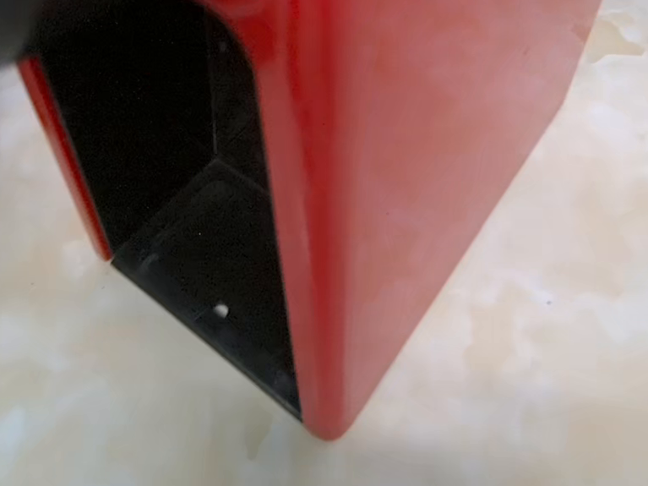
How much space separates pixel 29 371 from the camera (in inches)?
7.06

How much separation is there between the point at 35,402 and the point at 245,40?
148mm

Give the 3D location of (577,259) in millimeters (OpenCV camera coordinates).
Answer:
(94, 5, 214)

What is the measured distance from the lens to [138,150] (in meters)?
0.182

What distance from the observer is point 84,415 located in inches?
6.83

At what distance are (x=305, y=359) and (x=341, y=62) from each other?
77 millimetres

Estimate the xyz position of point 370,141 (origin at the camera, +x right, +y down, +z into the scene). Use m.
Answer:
(0.007, -0.016, 0.095)

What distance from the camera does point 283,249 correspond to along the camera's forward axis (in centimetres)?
10.5

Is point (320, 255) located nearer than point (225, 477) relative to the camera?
Yes

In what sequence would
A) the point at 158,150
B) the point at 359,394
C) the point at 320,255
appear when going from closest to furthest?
1. the point at 320,255
2. the point at 359,394
3. the point at 158,150

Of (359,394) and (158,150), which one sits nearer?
(359,394)

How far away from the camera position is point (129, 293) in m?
0.196

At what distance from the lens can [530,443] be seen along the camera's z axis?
0.584 ft

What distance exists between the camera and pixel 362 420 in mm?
178

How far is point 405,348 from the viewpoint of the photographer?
192mm

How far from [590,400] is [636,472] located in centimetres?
2.2

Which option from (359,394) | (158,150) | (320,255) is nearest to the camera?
(320,255)

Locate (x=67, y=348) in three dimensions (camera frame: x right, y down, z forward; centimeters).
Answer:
(-8.5, 3.2, 18.4)

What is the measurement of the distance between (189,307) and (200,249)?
0.021 metres

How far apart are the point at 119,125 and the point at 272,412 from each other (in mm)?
94

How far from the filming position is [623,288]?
0.209 metres

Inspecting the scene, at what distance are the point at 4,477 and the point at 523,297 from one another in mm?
175

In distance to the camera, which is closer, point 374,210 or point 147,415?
point 374,210
